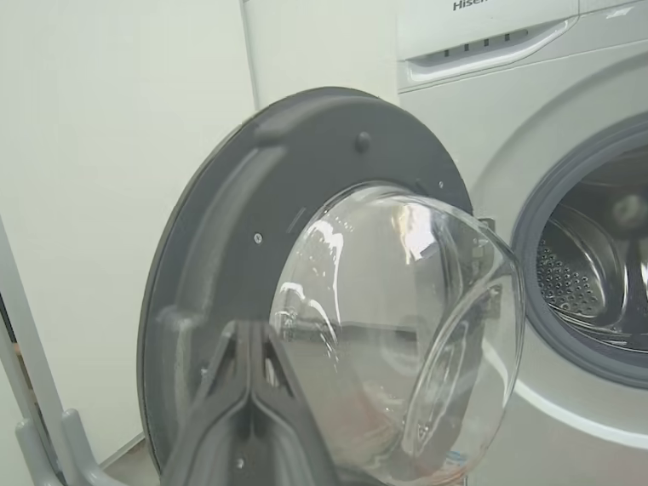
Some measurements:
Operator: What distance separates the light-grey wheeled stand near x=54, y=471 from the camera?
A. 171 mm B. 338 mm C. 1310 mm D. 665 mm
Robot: D
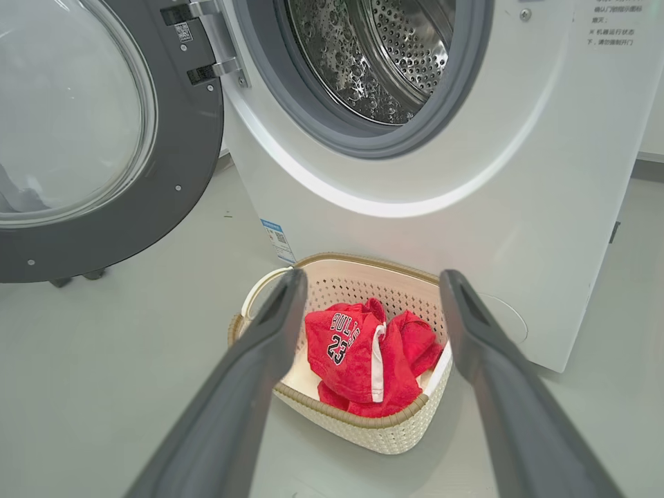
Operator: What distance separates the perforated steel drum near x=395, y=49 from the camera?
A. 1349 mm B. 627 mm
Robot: B
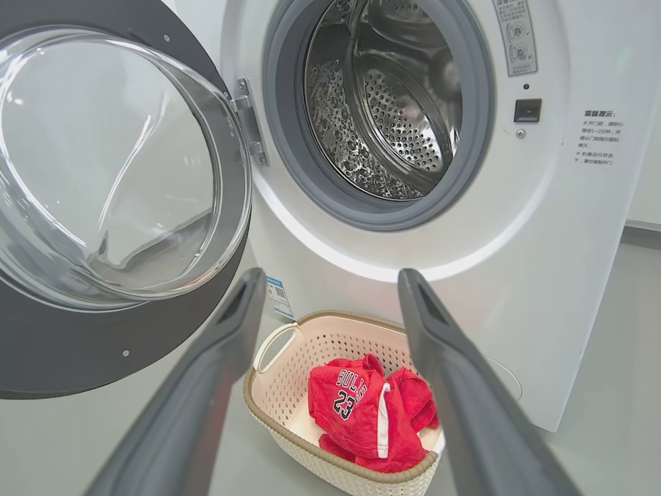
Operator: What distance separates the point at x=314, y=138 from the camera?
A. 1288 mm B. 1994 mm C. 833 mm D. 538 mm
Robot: D
